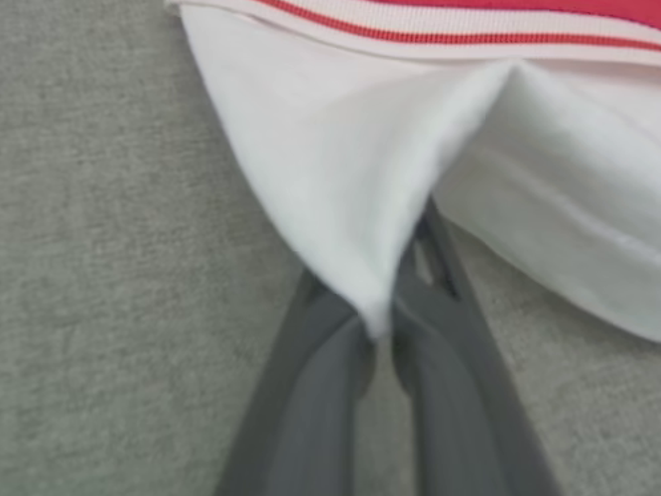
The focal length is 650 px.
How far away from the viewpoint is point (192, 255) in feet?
0.401

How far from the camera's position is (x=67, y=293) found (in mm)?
116

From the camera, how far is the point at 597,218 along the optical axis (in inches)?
4.75

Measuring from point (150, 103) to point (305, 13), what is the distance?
0.138ft

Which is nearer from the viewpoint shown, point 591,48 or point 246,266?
point 246,266

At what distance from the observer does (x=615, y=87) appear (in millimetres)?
148

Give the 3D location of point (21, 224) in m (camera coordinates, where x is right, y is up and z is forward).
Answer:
(-0.055, 0.005, 0.122)

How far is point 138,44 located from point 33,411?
8.2 cm

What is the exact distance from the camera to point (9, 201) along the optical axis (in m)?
0.124

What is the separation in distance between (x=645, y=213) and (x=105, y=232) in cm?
10.0

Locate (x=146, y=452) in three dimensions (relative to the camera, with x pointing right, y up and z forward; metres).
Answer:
(-0.027, -0.030, 0.105)

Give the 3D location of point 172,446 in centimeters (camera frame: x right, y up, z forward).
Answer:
(-2.3, -3.0, 10.6)

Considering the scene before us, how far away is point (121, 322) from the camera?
0.115 m

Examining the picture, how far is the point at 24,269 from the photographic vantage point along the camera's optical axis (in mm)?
118

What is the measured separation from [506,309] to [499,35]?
70mm

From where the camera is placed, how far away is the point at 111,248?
12.1 cm

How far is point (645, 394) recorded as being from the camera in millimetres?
118

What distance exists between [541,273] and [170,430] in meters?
0.072

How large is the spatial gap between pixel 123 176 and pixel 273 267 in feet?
0.115
